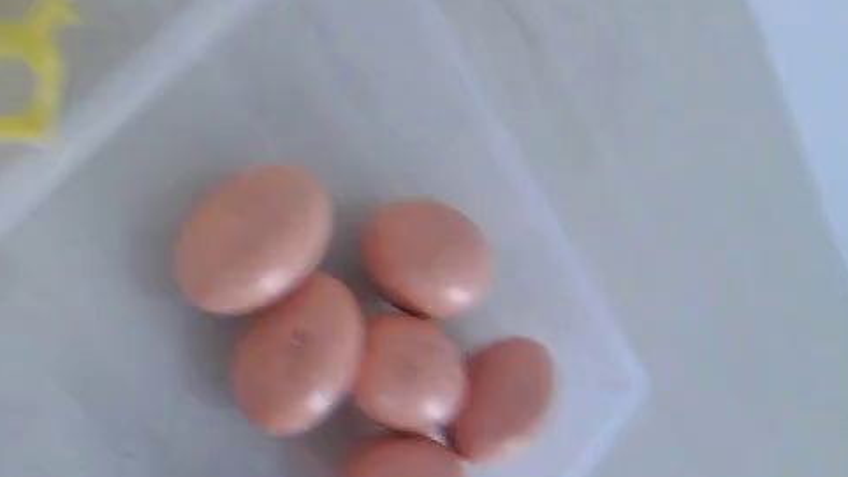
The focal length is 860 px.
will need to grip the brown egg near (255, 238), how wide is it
41 millimetres
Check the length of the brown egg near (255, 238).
59 millimetres
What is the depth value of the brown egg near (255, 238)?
268 millimetres
